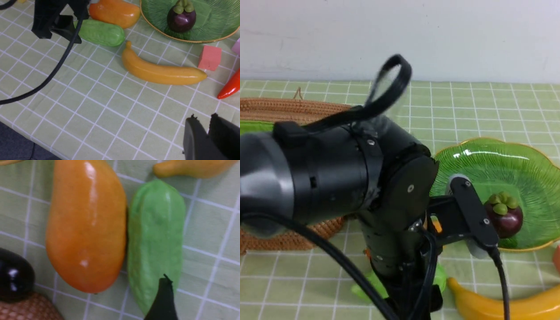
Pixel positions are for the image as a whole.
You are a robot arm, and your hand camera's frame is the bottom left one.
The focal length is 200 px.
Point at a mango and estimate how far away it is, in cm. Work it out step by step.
Position in the image: (86, 226)
Edge pixels: (47, 226), (126, 227)
Apparent size = sqrt((126 - 47)^2 + (227 - 226)^2) = 79 px
True size: about 6.5 cm
Distance = focal length * true size / apparent size = 200 * 6.5 / 79 = 16.5 cm
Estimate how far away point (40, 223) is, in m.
0.223
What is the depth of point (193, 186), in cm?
19.9
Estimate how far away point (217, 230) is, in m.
0.203
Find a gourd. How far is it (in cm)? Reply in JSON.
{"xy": [155, 233], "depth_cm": 16.5}
